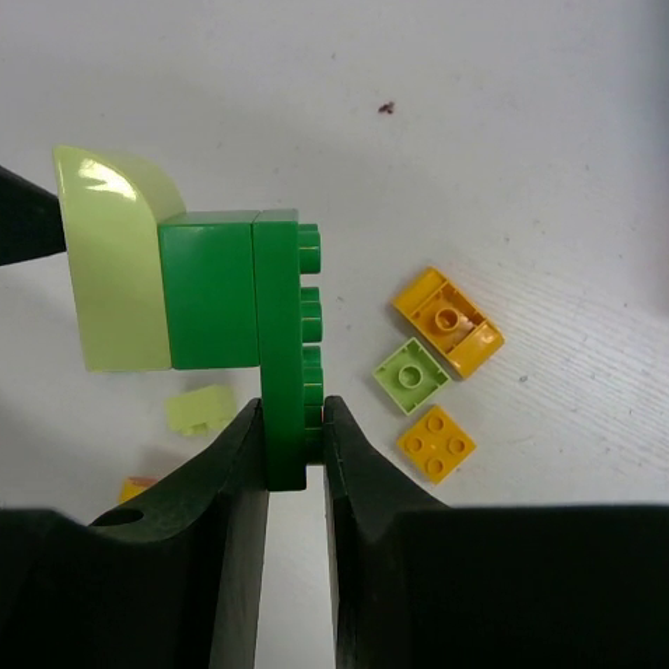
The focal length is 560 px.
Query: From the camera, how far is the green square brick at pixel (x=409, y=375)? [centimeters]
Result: about 31 cm
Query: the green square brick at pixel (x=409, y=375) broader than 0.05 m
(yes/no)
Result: no
